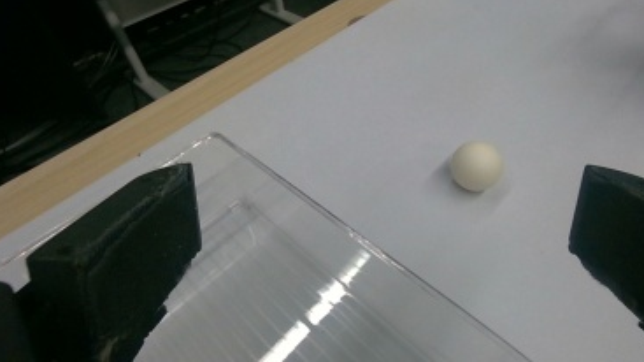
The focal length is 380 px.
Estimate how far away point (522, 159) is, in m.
0.338
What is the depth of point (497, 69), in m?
0.430
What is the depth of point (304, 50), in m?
0.521
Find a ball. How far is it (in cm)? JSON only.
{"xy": [476, 166], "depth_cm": 29.1}
